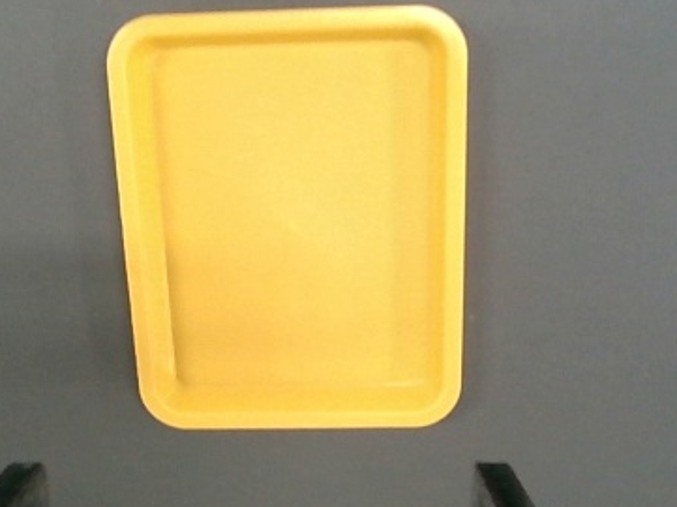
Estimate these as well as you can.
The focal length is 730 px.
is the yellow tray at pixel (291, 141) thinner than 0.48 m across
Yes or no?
Yes
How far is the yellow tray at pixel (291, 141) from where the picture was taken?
~22.5 in
